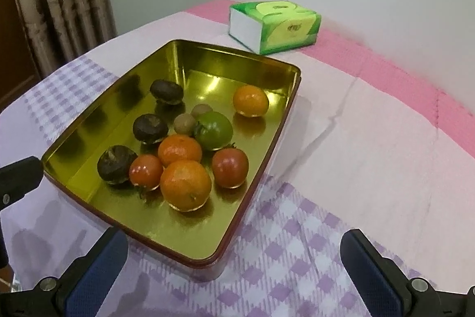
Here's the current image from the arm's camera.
Prompt: Seen from in front of a backlit sign showing this photo, does the green tomato at (x=212, y=132) appear to the left or right of the dark fruit at (x=114, y=164)?
Response: right

Prompt: Which way, right or left, should the view swing so the shot moves off the green tomato at (x=212, y=132) and onto the dark fruit at (x=114, y=164)?
Response: left

